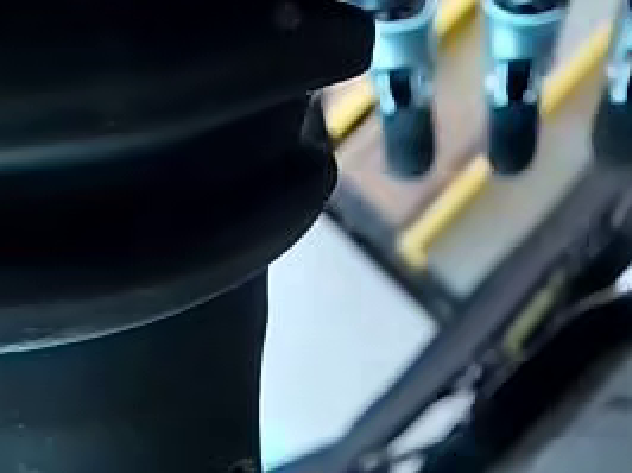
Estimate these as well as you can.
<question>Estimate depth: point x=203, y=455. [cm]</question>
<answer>roughly 8.1 centimeters</answer>
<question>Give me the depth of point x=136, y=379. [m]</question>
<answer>roughly 0.072 meters</answer>
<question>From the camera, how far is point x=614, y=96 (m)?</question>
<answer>roughly 0.149 meters</answer>
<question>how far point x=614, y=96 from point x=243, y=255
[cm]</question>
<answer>roughly 11.4 centimeters</answer>
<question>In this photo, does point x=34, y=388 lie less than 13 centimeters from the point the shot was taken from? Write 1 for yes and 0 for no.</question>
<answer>1</answer>
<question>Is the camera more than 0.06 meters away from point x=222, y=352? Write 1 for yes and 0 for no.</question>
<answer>1</answer>
